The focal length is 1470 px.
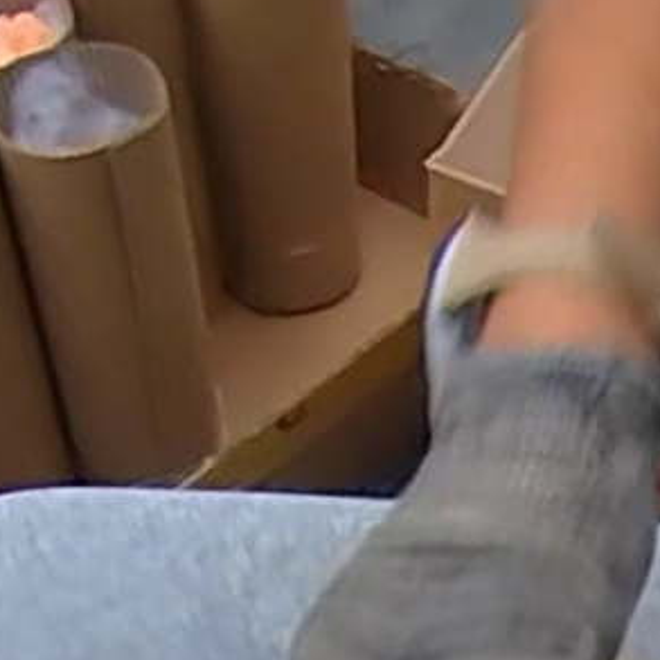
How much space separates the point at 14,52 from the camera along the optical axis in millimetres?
763

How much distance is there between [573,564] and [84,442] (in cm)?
61.8

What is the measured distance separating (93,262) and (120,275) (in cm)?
2.1

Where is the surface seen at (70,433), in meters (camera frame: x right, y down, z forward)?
(-0.146, 0.058, 0.842)

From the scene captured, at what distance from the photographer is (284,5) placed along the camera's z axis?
0.856 meters

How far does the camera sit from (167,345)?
82.7 centimetres

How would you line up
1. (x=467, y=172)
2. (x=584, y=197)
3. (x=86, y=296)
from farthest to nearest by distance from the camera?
(x=86, y=296) > (x=467, y=172) > (x=584, y=197)

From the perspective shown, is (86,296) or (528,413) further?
(86,296)

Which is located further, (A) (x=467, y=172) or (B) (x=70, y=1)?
(B) (x=70, y=1)

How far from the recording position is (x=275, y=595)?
0.439 meters

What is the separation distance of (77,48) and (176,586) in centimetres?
38.6

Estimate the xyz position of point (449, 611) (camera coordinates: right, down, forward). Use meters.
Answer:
(0.021, 0.049, 0.259)

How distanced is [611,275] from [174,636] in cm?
19.6

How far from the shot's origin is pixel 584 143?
31.2 cm

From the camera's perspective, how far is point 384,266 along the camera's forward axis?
1.001m

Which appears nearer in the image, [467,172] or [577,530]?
[577,530]

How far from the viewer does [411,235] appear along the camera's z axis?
1.007m

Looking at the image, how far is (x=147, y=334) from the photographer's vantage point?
81.5cm

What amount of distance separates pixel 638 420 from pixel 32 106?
52.0 centimetres

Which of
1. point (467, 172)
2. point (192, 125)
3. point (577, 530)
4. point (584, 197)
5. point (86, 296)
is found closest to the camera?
point (577, 530)

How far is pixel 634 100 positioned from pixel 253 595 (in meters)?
0.199

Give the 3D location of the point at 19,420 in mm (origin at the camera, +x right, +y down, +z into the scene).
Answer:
(-167, 48, 802)

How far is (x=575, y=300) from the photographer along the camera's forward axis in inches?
11.50
